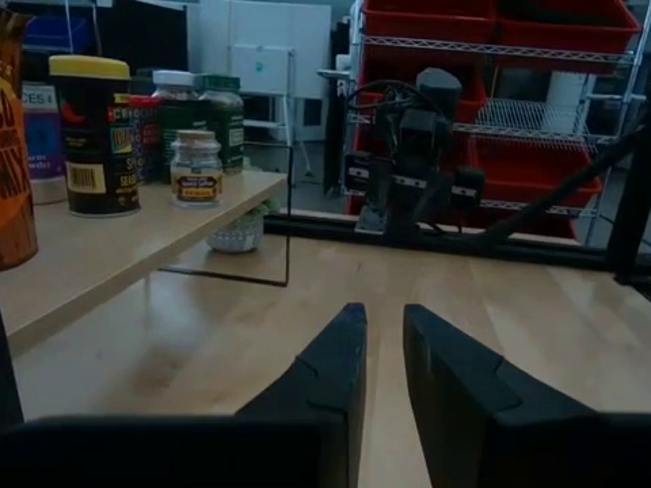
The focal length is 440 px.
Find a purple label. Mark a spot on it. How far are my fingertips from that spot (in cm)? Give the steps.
Where the fingertips would meet: at (386, 324), depth ≈ 11.0 cm
Purple label: at (40, 121), depth ≈ 31.7 cm
Ahead = object depth - fingertip depth = 31.7 - 11.0 = 20.7 cm
Right of the fingertips ≈ -23.3 cm
Down from the fingertips ≈ -11.2 cm
Straight-line distance = sqrt(ahead^2 + right^2 + down^2) = sqrt(20.7^2 + (-23.3)^2 + (-11.2)^2) = 33.1 cm
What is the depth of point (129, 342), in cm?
42.7
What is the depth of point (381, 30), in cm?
189.8
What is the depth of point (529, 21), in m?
1.87
